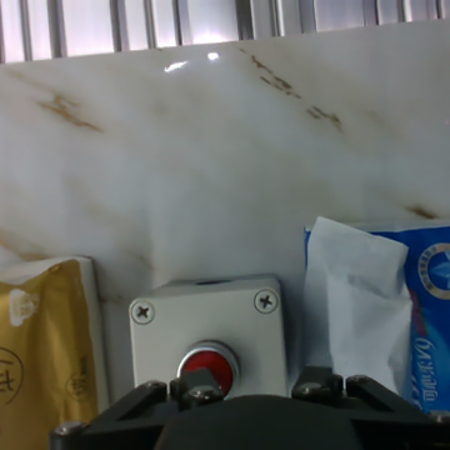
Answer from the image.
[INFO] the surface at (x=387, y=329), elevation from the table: 7 cm
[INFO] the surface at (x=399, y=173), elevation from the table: 0 cm
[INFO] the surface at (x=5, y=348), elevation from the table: 6 cm
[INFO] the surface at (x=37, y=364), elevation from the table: 5 cm
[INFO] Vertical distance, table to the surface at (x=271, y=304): 8 cm
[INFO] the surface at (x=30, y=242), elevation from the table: 0 cm
